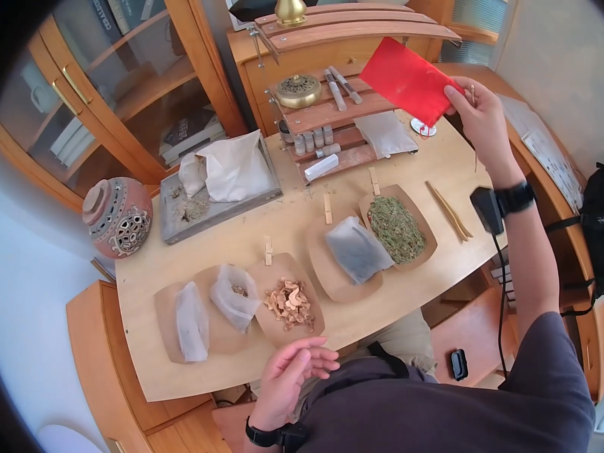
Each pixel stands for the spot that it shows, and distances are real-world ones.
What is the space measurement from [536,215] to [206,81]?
0.775 meters

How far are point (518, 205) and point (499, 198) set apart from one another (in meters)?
0.030

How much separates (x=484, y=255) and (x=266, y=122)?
73.2 centimetres

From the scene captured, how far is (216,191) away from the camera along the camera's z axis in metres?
0.503

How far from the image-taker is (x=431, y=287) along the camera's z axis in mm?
395

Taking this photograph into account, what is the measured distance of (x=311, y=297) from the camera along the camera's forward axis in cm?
41.4

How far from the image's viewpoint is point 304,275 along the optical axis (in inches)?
16.72

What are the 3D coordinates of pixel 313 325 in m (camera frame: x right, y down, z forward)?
(0.019, 0.181, 0.396)

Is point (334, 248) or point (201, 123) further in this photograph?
point (201, 123)

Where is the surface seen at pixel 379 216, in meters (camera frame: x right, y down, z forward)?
(0.156, -0.020, 0.451)

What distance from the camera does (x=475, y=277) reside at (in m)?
1.085

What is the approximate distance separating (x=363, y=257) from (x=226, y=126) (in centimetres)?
63.7

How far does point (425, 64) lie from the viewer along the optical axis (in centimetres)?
23.2

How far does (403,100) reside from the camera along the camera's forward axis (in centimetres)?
28.2

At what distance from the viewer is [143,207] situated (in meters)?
0.467

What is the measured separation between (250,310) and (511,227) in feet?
1.424

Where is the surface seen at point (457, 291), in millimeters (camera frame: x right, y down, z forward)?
(844, 352, 1026)

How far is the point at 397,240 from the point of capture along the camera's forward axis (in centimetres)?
42.2

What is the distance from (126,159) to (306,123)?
26.01 inches
